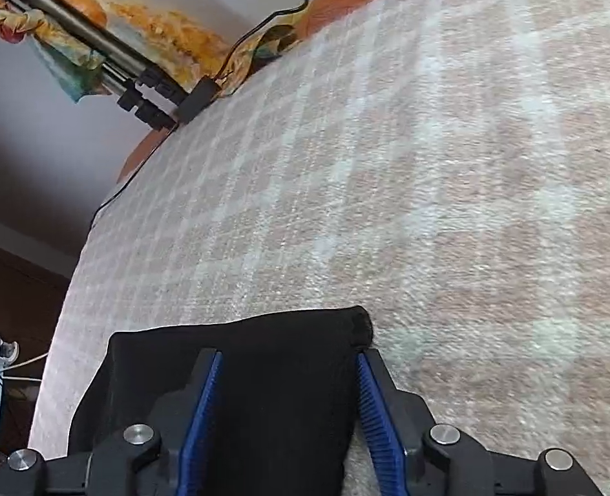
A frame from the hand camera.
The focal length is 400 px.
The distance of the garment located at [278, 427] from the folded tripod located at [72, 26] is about 40.9 centimeters.
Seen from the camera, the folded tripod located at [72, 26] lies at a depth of 30.7 centimeters.
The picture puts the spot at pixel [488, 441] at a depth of 8.4 centimeters.
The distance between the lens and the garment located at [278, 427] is 12.2 centimeters.
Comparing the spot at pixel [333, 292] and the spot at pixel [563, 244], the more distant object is the spot at pixel [333, 292].
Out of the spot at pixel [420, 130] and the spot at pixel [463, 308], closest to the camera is the spot at pixel [463, 308].
